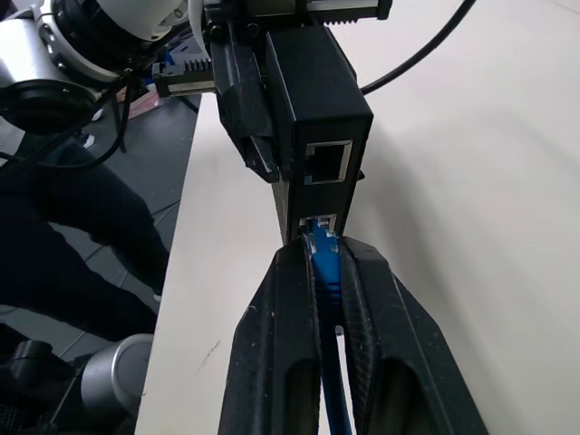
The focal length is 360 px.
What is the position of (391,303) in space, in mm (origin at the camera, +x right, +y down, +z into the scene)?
(20, 16, 66)

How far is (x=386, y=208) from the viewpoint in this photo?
0.226m

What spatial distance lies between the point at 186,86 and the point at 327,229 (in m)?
0.117

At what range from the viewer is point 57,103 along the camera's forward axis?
0.763 ft

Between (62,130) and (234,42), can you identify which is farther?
(62,130)

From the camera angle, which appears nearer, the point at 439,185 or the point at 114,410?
the point at 439,185

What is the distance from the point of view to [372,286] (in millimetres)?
69

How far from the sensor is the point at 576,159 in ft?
0.674

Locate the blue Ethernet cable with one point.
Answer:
[323, 263]

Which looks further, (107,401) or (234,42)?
(107,401)

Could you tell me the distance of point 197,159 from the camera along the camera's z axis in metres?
0.335

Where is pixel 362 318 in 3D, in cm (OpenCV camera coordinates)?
(1.4, 1.8, 6.5)

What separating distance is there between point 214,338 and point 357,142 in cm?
15.8

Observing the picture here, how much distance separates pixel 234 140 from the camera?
111 mm

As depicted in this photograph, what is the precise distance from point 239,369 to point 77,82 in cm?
24.7

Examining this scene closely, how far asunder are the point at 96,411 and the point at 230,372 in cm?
39.5

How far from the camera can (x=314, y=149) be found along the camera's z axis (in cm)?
9.2

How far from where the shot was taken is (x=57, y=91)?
0.230 m
